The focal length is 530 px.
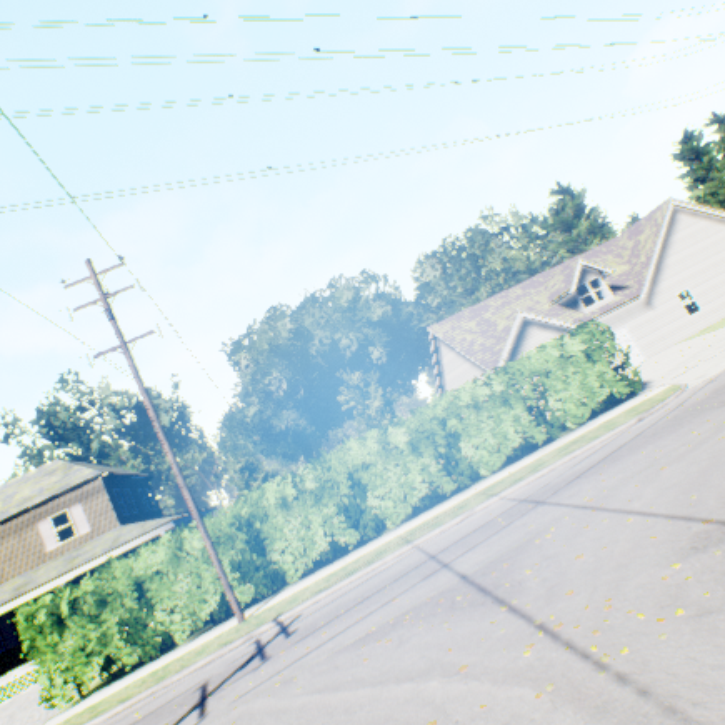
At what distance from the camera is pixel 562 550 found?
8.79m

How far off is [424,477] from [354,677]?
1053cm

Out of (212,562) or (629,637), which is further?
(212,562)

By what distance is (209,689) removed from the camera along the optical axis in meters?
10.8

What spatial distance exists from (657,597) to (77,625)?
15995 mm

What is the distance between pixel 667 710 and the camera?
4385 mm

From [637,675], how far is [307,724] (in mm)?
4332

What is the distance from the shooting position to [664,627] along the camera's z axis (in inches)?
216

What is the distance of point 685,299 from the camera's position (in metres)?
42.1

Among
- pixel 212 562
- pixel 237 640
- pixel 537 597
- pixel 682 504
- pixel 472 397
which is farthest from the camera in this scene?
pixel 472 397

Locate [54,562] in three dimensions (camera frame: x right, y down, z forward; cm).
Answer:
(-1569, 1013, 2649)

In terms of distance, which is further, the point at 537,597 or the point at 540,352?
the point at 540,352

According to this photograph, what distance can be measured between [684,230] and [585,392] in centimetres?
2062

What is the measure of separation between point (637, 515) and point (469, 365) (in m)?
24.8

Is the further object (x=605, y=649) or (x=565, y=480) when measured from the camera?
(x=565, y=480)

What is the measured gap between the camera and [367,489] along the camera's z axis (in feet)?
58.5

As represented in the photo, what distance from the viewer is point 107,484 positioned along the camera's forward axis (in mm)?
28839

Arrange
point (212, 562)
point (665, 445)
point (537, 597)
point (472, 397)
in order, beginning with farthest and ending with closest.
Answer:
point (472, 397) → point (212, 562) → point (665, 445) → point (537, 597)

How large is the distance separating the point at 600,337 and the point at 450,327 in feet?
49.2

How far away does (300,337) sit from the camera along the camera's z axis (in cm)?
7034

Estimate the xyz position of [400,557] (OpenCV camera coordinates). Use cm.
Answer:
(94, 498, 1385)

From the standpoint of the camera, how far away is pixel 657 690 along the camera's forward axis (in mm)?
4659

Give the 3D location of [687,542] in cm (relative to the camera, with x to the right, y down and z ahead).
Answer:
(406, 226, 700)
